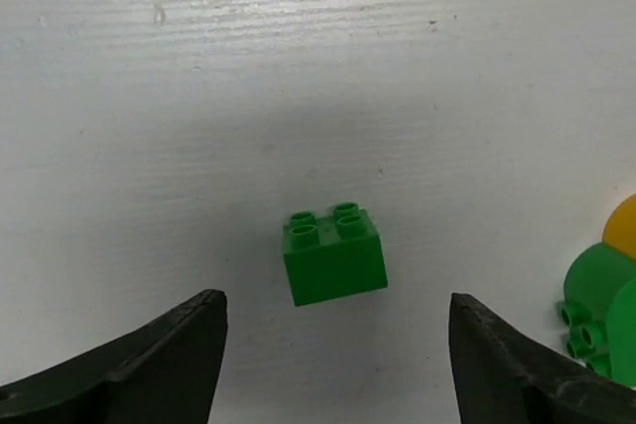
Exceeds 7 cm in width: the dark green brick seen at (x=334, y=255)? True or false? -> false
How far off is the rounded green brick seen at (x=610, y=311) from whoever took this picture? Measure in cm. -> It's roughly 19.3 cm from the lens.
